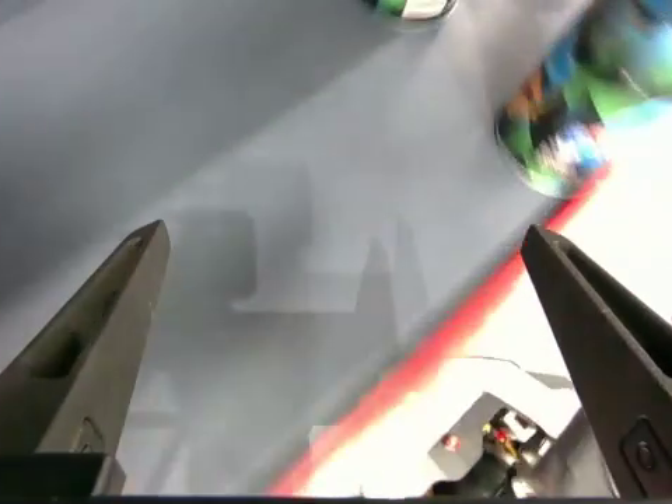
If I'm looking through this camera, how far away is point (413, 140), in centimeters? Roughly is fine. approx. 27 centimeters
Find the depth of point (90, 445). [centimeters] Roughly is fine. approx. 8 centimeters
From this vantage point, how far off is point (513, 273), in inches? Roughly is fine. approx. 10 inches
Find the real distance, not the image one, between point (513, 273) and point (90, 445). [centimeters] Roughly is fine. approx. 21 centimeters
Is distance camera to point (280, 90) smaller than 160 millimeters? no
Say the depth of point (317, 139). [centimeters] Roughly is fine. approx. 26 centimeters
